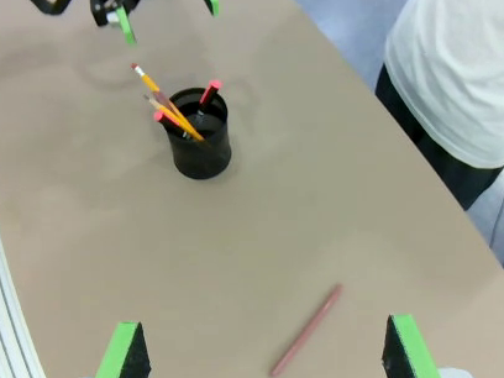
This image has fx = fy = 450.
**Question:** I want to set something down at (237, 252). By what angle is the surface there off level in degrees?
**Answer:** 0

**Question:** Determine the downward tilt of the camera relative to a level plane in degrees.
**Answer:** 64

